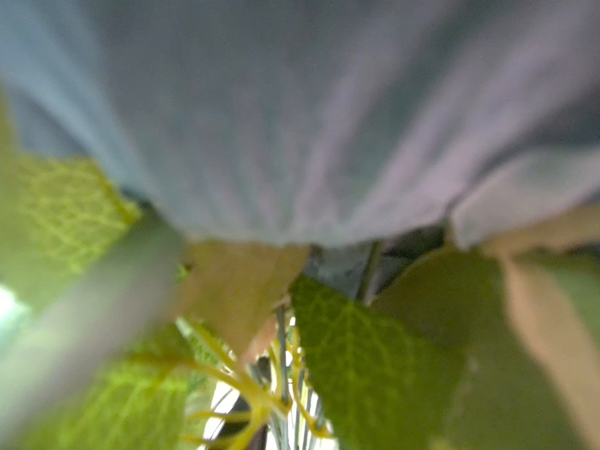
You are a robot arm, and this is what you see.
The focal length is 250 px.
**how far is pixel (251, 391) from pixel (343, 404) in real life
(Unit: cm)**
About 5.3 cm apart.

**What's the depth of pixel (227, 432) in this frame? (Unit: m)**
Approximately 0.190 m.

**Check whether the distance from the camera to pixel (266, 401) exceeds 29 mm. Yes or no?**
yes

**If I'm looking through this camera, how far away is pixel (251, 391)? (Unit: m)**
Looks like 0.100 m.

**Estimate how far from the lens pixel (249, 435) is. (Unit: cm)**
Depth: 6.2 cm.

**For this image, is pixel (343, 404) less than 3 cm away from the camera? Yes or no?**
no

